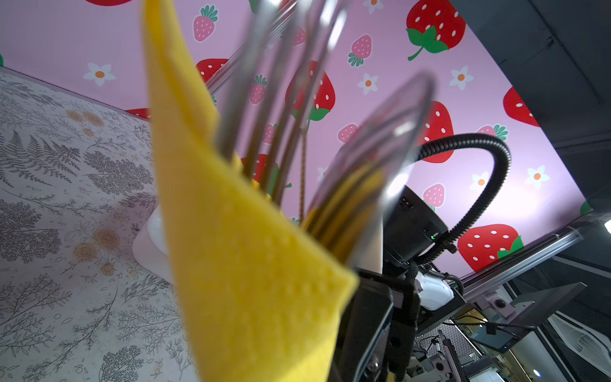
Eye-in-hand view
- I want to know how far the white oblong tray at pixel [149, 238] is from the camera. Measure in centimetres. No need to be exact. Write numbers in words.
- thirty-seven centimetres
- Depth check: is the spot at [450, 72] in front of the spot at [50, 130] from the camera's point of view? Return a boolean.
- false
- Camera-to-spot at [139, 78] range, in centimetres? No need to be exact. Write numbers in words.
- fifty-nine centimetres
